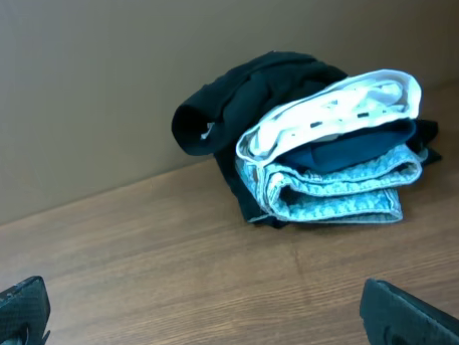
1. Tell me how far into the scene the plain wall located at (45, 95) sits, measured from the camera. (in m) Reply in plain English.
The plain wall located at (45, 95) is at a depth of 0.535 m.
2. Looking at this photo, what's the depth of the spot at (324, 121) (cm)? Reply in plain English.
Along the camera's viewing axis, the spot at (324, 121) is 35.3 cm out.
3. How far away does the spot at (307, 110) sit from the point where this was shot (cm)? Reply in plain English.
From the lens, the spot at (307, 110) is about 36.7 cm away.
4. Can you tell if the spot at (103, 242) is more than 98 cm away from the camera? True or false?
false
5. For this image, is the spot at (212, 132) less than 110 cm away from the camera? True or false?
true
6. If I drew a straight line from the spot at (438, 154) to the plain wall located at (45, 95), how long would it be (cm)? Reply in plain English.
Going straight from the spot at (438, 154) to the plain wall located at (45, 95) covers 59.7 cm.
